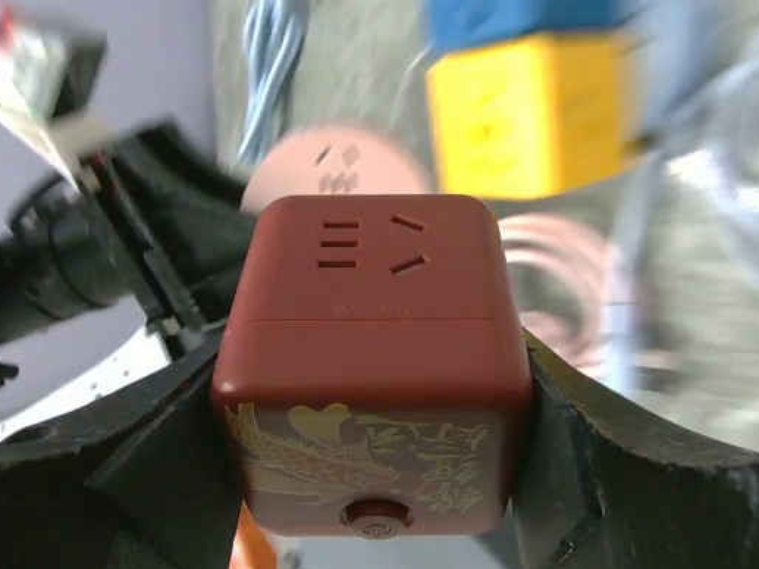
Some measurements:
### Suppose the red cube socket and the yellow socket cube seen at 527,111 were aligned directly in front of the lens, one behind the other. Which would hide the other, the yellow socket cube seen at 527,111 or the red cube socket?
the red cube socket

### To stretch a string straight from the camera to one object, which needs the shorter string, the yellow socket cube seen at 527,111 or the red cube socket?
the red cube socket

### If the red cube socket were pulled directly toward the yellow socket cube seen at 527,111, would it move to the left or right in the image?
right

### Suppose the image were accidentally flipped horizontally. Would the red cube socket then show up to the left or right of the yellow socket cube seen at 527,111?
right

